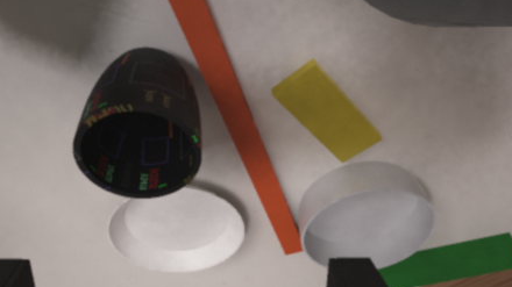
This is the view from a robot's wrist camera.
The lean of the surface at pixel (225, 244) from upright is 41°.
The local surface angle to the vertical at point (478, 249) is 0°.
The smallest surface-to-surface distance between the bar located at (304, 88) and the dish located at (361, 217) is 0.7 cm.
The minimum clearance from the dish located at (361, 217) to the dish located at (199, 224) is 3.3 cm.
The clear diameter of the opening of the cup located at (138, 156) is 4.5 cm.
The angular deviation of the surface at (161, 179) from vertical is 1°.
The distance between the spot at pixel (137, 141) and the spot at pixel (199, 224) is 9.3 cm.
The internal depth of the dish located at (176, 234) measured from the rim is 1.1 cm.
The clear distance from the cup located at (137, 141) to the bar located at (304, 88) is 3.8 cm.
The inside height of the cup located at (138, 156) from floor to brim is 5.0 cm.
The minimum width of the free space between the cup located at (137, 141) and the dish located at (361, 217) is 9.0 cm.
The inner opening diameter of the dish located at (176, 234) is 8.1 cm.
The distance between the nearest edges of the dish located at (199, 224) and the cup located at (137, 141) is 3.8 cm.
